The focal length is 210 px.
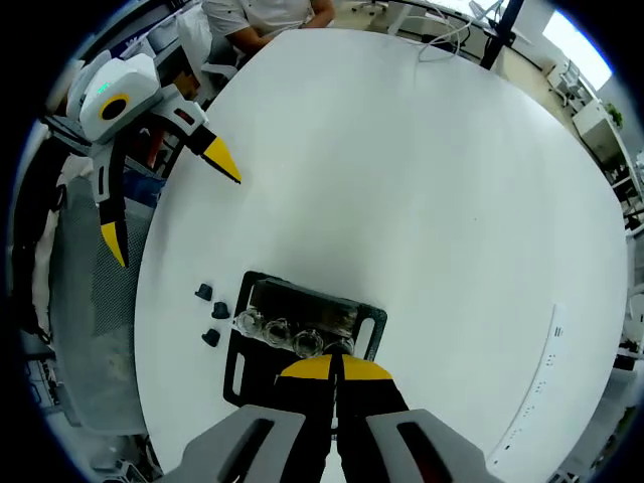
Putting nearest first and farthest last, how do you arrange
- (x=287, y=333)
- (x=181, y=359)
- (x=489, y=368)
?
(x=287, y=333)
(x=489, y=368)
(x=181, y=359)

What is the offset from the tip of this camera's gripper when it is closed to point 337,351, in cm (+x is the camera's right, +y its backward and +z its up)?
(0.0, 0.1, 0.1)

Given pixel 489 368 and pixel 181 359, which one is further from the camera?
pixel 181 359

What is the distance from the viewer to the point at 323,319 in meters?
0.143

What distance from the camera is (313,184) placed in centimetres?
20.3

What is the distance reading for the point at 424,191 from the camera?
19.4 cm

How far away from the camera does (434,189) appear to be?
0.194m

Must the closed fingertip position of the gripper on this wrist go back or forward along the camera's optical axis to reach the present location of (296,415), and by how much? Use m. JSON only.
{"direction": "back", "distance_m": 0.072}

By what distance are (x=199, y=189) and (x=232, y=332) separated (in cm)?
17.1

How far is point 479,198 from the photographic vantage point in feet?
0.621

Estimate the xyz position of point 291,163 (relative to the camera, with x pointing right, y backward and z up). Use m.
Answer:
(-0.042, -0.209, 0.097)

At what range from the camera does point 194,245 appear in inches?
8.10

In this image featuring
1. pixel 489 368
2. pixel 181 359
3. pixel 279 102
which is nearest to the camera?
pixel 489 368

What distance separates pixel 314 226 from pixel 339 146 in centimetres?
9.4

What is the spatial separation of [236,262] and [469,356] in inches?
10.18

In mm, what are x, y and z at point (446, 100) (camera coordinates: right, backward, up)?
(163, -210, 220)

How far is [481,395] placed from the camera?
0.159m

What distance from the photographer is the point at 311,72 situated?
0.230 metres

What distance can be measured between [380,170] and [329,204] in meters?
0.064

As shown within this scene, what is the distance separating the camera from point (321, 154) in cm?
20.8

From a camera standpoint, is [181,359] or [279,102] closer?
[181,359]

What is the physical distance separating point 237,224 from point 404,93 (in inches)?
10.65

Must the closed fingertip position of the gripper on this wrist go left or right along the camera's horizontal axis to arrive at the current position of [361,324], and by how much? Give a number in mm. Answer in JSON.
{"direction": "right", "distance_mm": 23}

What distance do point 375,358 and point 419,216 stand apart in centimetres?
14.0

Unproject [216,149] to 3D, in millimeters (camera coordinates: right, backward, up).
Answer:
(-102, -154, 94)

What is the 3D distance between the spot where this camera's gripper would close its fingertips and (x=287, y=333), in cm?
3.6

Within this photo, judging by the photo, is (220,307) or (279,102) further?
(279,102)
